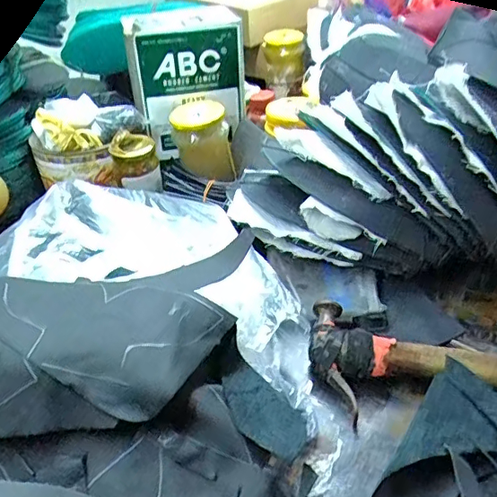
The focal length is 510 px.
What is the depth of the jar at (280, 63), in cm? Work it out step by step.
Endpoints: (281, 28), (285, 96)
Actual span ~ 13.1 cm
Span in the image = sqrt((285 - 281)**2 + (96 - 28)**2) = 68 px
Distance = focal length * actual span / span in the image = 510 * 13.1 / 68 = 98.2 cm
